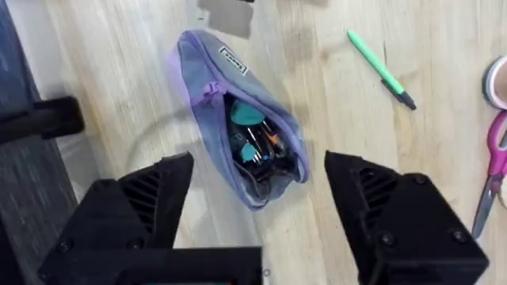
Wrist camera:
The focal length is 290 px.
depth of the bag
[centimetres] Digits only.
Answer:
34.2
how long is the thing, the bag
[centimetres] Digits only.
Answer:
21.2
